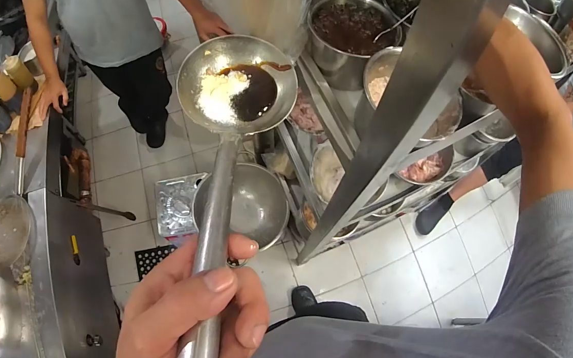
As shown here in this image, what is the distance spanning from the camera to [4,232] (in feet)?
2.153

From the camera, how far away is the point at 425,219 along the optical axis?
5.047 feet

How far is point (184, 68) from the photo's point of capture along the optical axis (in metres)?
0.322

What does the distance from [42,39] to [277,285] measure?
4.513 feet

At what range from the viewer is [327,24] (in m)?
0.375

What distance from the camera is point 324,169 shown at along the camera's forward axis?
667 mm

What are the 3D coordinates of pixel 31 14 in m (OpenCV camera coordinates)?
(-0.807, -0.499, 0.650)

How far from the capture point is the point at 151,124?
1475 mm

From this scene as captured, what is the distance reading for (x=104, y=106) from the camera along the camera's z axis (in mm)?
1662

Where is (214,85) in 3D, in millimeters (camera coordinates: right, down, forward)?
(-83, -108, 348)

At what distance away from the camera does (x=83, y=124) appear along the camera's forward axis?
5.297 ft

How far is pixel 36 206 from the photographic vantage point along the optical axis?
27.10 inches

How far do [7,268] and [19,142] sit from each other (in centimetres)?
38.8

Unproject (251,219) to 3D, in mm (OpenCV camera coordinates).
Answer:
(-132, 154, 1193)
